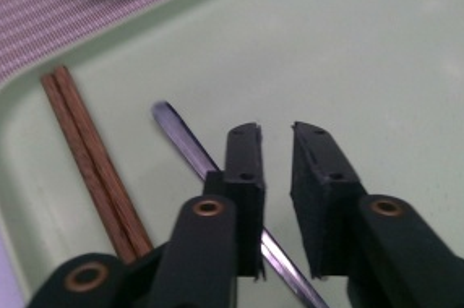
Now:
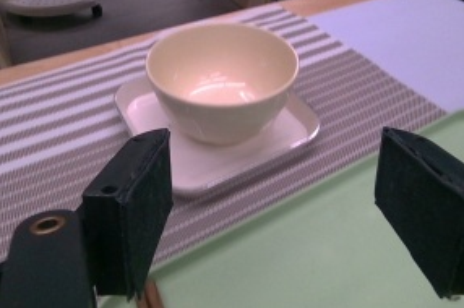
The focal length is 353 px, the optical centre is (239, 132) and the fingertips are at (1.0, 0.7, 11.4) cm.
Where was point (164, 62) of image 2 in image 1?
out of view
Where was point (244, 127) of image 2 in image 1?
out of view
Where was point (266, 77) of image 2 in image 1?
out of view
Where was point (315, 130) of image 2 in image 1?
out of view
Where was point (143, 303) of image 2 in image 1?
[49, 83]
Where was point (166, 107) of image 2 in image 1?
out of view
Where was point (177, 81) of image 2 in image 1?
out of view
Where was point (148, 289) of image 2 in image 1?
[57, 73]
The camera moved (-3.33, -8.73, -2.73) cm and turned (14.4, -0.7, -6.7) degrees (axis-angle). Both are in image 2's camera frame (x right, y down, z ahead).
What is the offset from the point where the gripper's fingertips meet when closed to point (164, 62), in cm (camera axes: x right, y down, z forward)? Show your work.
In image 1: out of view, so can't triangulate
Depth ≈ 29.7 cm
Right of the camera = (x − centre x) × depth / focal length = (164 − 239) × 29.7 / 353 = -6.3 cm
Down from the camera = (y − centre y) × depth / focal length = (62 − 132) × 29.7 / 353 = -5.9 cm
Offset = (right, down, depth) − fingertips = (-6.3, -5.9, 29.7) − (1.0, 0.7, 11.4) = (-7.3, -6.6, 18.3) cm
Would closing now pinch that exact spot? no
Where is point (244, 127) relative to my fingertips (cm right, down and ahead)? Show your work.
In image 1: out of view, so can't triangulate
Depth ≈ 26.2 cm
Right of the camera = (x − centre x) × depth / focal length = (244 − 239) × 26.2 / 353 = 0.4 cm
Down from the camera = (y − centre y) × depth / focal length = (127 − 132) × 26.2 / 353 = -0.4 cm
Offset = (right, down, depth) − fingertips = (0.4, -0.4, 26.2) − (1.0, 0.7, 11.4) = (-0.6, -1.1, 14.8) cm
Would closing now pinch that exact spot? no
